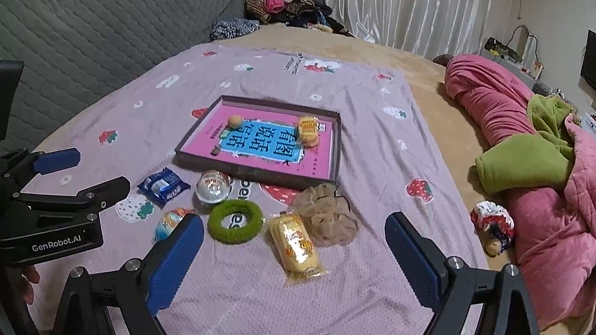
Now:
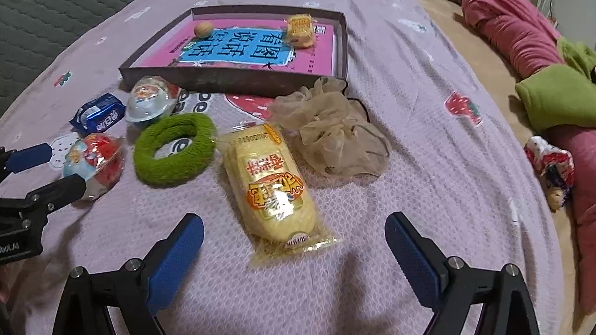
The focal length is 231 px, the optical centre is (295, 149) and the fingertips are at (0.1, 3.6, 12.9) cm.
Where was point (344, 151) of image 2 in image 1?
[333, 228]
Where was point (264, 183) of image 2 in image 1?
[294, 245]
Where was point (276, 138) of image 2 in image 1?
[298, 222]
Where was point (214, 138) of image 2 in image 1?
[263, 219]
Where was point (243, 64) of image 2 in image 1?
[269, 160]
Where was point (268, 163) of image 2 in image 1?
[296, 235]
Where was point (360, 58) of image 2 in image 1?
[349, 155]
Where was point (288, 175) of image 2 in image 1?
[305, 241]
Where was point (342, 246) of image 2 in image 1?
[330, 275]
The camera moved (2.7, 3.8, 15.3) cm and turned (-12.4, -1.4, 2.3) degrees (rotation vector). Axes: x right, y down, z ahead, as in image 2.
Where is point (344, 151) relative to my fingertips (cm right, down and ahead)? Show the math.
Same point in image 1: (333, 228)
Lens distortion: too large to triangulate
Estimated depth ~ 15.7 cm
Right of the camera = (x - centre x) * depth / focal length = (344 - 295) * 15.7 / 231 = 3.3 cm
Down from the camera = (y - centre y) * depth / focal length = (151 - 149) * 15.7 / 231 = 0.1 cm
From the fingertips = (right, down, depth) - fingertips = (3.3, 0.1, 15.7) - (0.1, 3.6, 12.9) = (3.2, -3.5, 2.8) cm
Would the fingertips close on that exact spot? no
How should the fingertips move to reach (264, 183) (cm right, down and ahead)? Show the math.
Same point in image 1: (294, 245)
Lens distortion: small
Corrected for the turn = (294, 245) rotated by (12.4, 1.4, -2.3) degrees = (302, 190)
Disparity in x = 302 - 264 = 38 px
Pixels from centre = 302 - 295 = 7 px
Depth = (focal length * move right - pixels from centre * move ahead) / disparity = (231 * 2.7 - 7 * 15.3) / 38 = (623.7 - 107.1) / 38 = 516.6 / 38 = 13.6 cm
Right of the camera = (x - centre x) * depth / focal length = (264 - 295) * 13.6 / 231 = -1.8 cm
Down from the camera = (y - centre y) * depth / focal length = (183 - 149) * 13.6 / 231 = 2.0 cm
From the fingertips = (right, down, depth) - fingertips = (-1.8, 2.0, 13.6) - (0.1, 3.6, 12.9) = (-1.9, -1.6, 0.7) cm
Would the fingertips close on that exact spot? maybe
